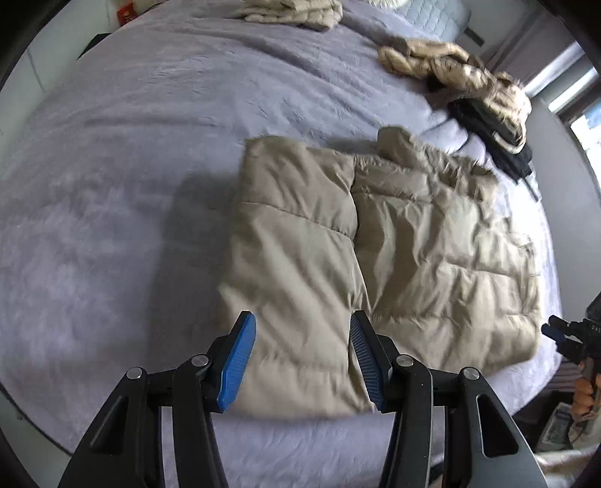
> How far is the lilac bed cover at pixel x=150, y=149 from where the picture was taken? In inches, please. Digits only. (Use 'NOT_FOUND' if it's out of view.)
9.4
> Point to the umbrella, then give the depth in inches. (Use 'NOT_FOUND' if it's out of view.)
NOT_FOUND
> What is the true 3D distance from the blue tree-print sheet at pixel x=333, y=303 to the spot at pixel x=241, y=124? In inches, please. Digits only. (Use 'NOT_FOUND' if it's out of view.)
NOT_FOUND
> Give the pixel coordinates of the beige quilted puffer coat. (Use 'NOT_FOUND' if it's out of view.)
x=375, y=255
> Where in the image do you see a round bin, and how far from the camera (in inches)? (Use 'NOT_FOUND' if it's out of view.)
NOT_FOUND
